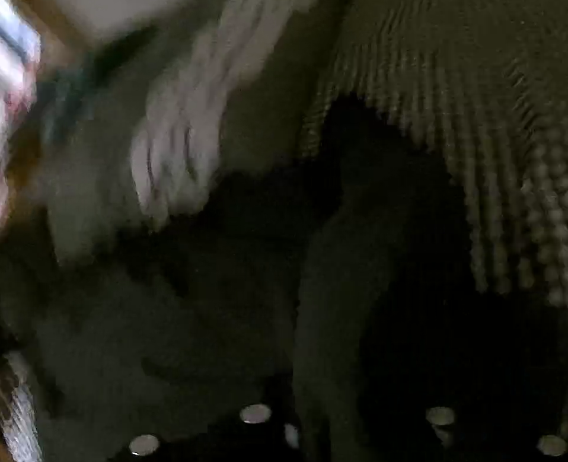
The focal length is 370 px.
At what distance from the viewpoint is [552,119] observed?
0.211 meters

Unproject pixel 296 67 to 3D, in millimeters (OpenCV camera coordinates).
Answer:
(10, -226, 474)

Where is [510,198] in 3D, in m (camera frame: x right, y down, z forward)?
(0.147, -0.024, 0.209)

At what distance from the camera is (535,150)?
211 millimetres

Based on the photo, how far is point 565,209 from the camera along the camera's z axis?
0.567ft

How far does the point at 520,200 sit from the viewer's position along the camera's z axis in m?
0.202

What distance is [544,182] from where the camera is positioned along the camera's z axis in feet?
0.638

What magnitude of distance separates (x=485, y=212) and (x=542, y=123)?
9.1 centimetres

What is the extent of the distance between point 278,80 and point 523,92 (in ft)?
0.983

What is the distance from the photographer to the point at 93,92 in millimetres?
794

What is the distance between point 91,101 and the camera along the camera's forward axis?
2.505 ft

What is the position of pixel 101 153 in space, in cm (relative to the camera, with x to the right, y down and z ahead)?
(-31.7, -13.5, 56.9)

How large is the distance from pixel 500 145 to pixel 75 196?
66.8 centimetres

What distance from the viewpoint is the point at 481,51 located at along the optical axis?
31.2cm

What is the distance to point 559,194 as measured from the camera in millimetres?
181

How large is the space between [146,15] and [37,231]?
2.937 ft
